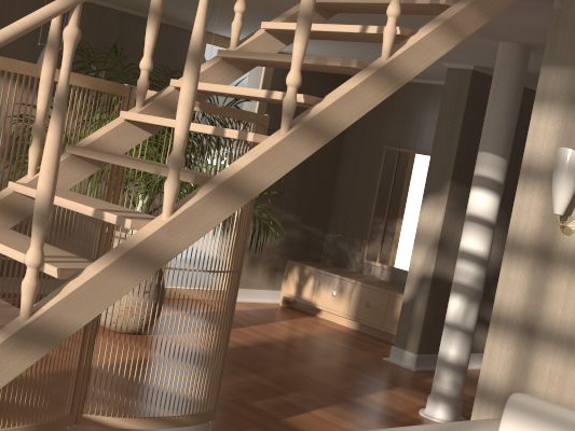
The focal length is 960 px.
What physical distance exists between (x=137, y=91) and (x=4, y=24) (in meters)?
3.75

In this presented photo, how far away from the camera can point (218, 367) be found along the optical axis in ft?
15.6

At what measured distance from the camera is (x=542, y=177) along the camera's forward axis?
13.5 feet

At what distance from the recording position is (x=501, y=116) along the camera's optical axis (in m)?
5.85

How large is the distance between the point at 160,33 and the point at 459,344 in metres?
3.88

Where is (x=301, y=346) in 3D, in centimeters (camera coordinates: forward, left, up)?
(757, -11, -104)

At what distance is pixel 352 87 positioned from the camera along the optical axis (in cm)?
344

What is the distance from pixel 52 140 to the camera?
2.73 meters

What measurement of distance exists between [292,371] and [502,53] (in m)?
2.57

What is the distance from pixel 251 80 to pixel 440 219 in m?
2.51

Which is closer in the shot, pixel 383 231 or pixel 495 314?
pixel 495 314

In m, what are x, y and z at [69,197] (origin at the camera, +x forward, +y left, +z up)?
(3.41, 0.76, 0.06)

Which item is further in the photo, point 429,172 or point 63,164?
point 429,172

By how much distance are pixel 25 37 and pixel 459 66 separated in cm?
332

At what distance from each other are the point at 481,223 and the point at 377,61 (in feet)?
8.40

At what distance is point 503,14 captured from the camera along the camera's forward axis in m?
4.98

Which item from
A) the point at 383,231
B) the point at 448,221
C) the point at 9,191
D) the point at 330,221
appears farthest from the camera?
the point at 330,221

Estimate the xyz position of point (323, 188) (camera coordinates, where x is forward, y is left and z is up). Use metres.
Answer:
(9.71, -0.36, 0.28)

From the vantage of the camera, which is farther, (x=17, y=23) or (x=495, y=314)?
(x=495, y=314)

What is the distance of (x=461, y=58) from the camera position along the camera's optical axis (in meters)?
7.02

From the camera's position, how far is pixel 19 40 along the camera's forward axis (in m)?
7.39

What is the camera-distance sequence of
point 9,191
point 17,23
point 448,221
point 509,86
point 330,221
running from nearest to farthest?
point 17,23 < point 9,191 < point 509,86 < point 448,221 < point 330,221

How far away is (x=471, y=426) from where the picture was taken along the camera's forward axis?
363 cm
